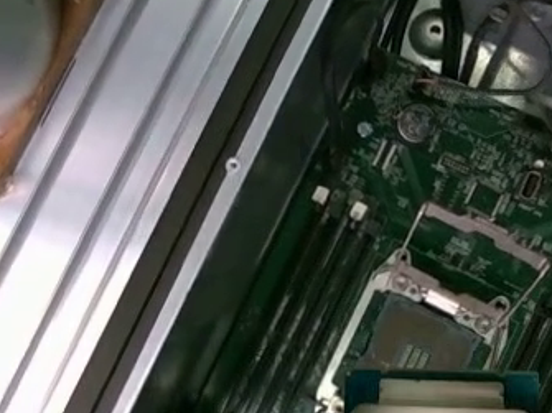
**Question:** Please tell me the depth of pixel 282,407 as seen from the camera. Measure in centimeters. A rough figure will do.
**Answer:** 35 cm

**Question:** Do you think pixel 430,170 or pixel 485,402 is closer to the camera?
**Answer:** Pixel 485,402

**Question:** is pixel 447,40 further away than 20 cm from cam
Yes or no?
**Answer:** Yes

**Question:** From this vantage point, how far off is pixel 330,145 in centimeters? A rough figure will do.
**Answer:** 34 cm

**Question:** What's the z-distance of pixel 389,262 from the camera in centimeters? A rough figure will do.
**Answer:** 34 cm

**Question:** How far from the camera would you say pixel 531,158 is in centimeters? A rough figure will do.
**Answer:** 33 cm

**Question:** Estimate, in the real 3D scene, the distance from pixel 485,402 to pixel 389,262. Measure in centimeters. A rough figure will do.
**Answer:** 18 cm

